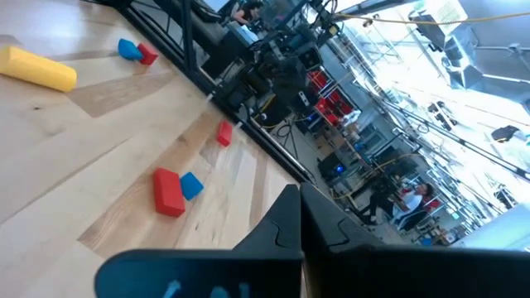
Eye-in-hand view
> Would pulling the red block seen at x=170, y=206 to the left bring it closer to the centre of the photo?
no
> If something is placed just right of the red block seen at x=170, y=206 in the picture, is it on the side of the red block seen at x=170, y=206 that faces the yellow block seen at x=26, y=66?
no
